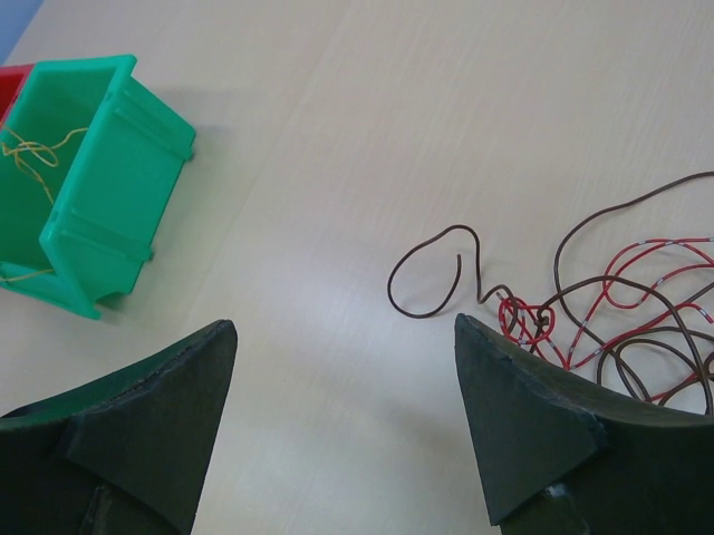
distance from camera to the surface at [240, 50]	38.3 centimeters
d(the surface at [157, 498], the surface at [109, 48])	53.8 centimeters
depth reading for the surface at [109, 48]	47.9 centimeters
